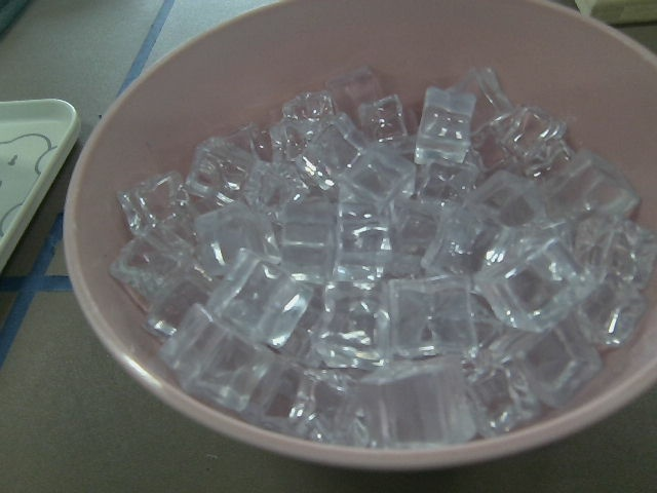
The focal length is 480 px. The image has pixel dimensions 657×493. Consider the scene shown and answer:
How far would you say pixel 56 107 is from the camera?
1.116 feet

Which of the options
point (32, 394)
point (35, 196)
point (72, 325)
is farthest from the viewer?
point (35, 196)

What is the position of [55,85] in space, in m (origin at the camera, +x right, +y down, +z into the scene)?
(-0.215, -0.129, 0.374)

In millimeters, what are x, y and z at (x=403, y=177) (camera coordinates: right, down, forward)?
(30, -29, 192)

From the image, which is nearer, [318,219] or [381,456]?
[381,456]

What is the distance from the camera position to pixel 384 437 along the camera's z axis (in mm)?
120

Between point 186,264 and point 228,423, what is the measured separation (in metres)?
0.07

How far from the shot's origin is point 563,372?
0.430ft

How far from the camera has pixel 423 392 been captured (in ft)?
0.41

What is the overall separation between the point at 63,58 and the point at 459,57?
344 millimetres

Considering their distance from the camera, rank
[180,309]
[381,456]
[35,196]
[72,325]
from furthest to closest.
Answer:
[35,196], [72,325], [180,309], [381,456]

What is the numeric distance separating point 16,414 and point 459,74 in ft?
0.84

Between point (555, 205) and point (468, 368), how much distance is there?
0.270 ft

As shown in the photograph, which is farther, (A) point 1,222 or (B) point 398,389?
(A) point 1,222

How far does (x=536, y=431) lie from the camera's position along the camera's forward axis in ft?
0.31

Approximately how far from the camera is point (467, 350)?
5.52 inches

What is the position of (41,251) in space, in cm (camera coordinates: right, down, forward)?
(-16.4, 0.1, 27.2)

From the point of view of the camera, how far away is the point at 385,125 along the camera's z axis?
0.709 ft

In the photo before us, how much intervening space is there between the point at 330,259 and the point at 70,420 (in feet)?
0.46

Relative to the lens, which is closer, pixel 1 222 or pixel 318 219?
pixel 318 219

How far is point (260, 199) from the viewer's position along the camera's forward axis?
7.34 inches

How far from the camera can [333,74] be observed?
0.23 meters
